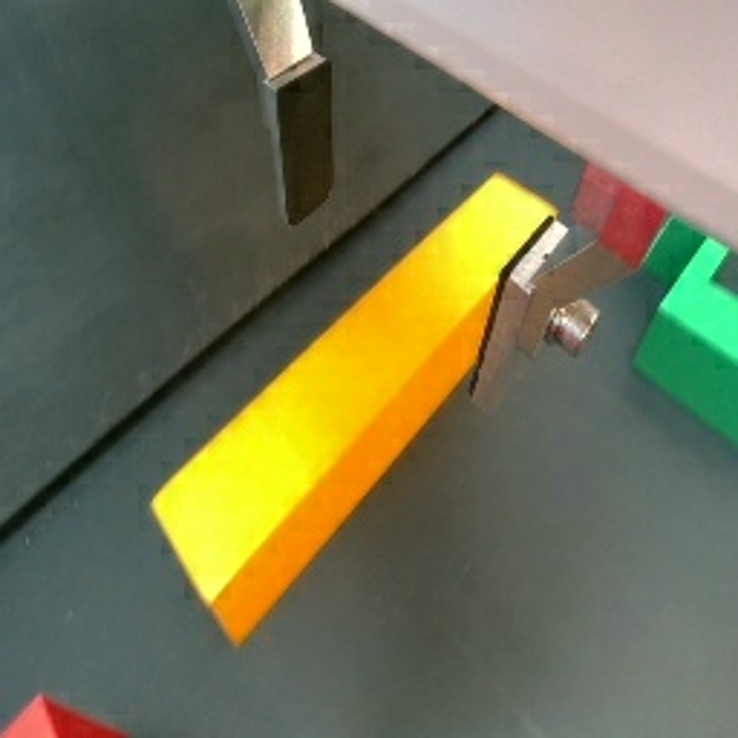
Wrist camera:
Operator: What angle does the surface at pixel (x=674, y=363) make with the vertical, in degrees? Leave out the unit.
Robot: 1
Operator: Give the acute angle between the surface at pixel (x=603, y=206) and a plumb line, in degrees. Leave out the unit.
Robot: 2
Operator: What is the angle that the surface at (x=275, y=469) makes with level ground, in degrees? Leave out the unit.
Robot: 1
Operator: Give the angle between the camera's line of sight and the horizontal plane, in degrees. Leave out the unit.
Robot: 50
